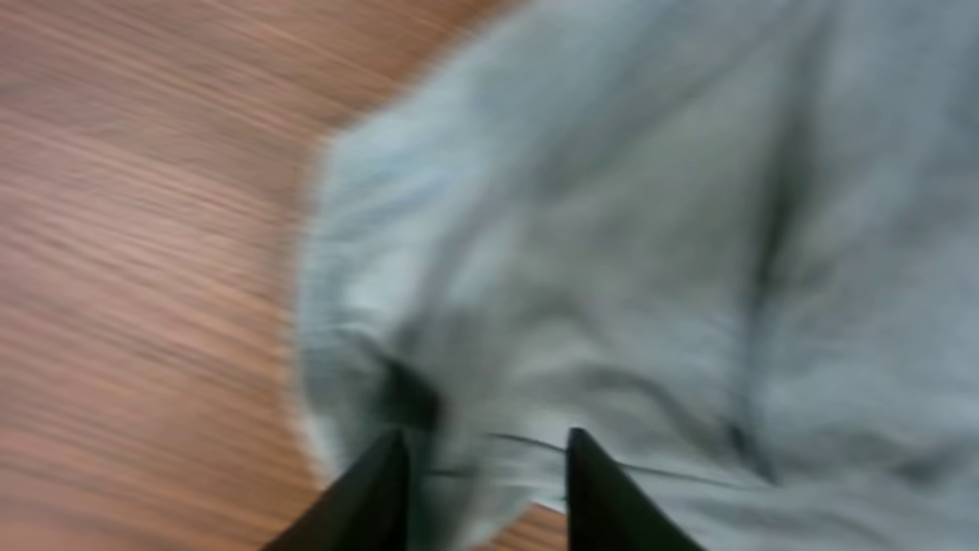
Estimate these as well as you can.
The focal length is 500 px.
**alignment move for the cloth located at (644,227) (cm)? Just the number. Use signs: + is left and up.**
(-3.8, 3.0)

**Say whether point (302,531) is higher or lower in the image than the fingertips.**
lower

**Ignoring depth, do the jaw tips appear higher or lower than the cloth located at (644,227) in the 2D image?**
lower

